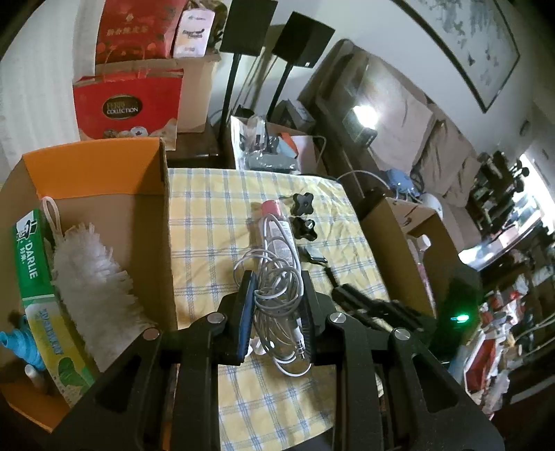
I'd like to know how much farther the spot at pixel (x=347, y=209) is than the spot at pixel (x=95, y=173) from where the camera is. Around 0.198 m
For this photo, is the spot at pixel (x=115, y=144) or the counter at (x=215, y=222) closer to the camera? The spot at pixel (x=115, y=144)
which one is more distant the spot at pixel (x=100, y=192) or the spot at pixel (x=254, y=62) The spot at pixel (x=254, y=62)
depth of the spot at pixel (x=442, y=143) Around 0.993 m
Guess how far the spot at pixel (x=277, y=248) is from the lens. Around 0.258 m
Find the real distance, not the image one, between the counter at (x=215, y=222) and the spot at pixel (x=277, y=248). Around 0.093 m
Report the point-to-point distance between the spot at pixel (x=442, y=143) and the spot at pixel (x=95, y=173). Around 1.591 m
